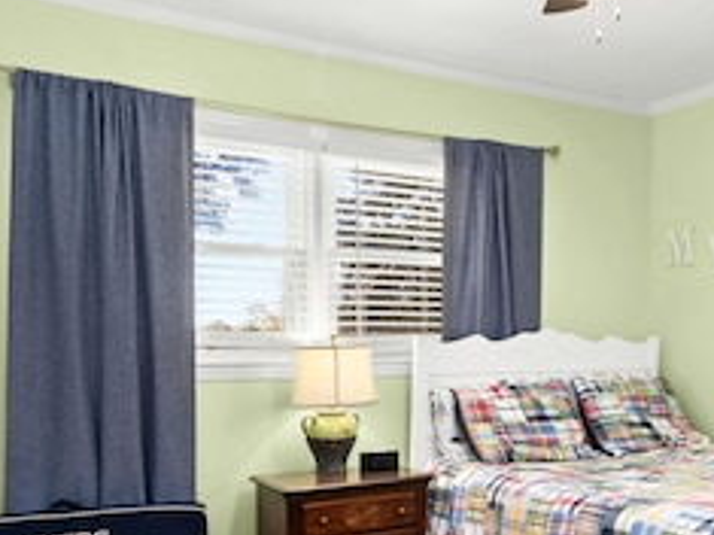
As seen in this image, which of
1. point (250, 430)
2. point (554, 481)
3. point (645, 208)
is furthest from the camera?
point (645, 208)

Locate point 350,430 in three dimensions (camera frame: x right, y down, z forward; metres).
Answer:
(-0.01, 0.70, 3.80)

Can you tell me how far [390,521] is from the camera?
363 cm

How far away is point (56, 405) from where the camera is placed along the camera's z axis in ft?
11.8

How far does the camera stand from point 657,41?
3.91m

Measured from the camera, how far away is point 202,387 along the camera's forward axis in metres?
3.88

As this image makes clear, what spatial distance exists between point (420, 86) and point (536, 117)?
68cm

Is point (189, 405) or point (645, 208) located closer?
point (189, 405)

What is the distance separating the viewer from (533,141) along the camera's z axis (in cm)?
464

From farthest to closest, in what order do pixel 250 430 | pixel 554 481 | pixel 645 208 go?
pixel 645 208
pixel 250 430
pixel 554 481

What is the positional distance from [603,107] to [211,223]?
7.40 ft

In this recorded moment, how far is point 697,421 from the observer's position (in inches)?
175

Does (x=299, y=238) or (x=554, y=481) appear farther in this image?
(x=299, y=238)

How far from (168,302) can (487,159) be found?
169cm

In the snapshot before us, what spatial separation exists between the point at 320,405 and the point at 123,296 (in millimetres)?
869

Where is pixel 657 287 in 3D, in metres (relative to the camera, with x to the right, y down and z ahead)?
(1.70, 0.11, 4.78)

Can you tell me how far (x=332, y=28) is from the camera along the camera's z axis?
4017 mm

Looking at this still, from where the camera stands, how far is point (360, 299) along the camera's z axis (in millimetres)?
4206

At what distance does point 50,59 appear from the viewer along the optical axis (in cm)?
377

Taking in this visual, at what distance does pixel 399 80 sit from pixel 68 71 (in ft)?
4.70

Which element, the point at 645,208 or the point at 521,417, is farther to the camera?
the point at 645,208

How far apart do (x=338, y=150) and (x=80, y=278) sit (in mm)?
1260

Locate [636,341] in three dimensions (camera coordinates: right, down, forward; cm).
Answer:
(157, 41, 473)
